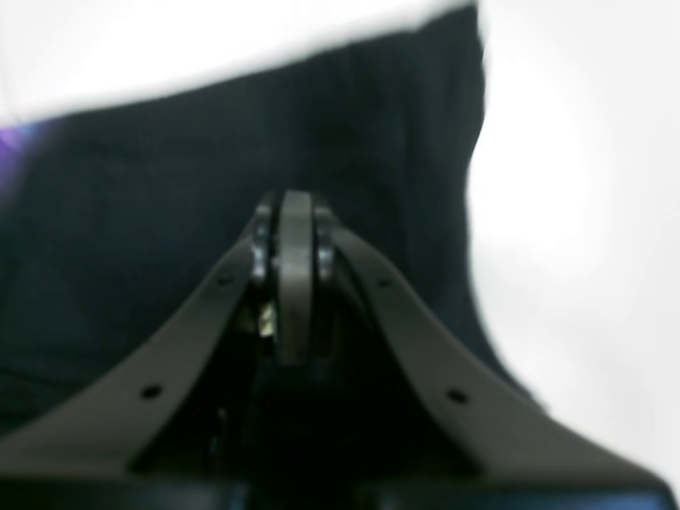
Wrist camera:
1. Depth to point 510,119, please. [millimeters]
Approximately 179 mm.
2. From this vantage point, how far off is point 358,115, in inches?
About 6.5 in from the camera.
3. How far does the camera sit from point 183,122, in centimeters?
Point 183,122 sits about 16.4 cm away.
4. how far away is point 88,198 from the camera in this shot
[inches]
About 6.3 in from the camera.
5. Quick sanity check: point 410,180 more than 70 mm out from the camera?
Yes
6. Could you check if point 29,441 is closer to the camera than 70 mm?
Yes
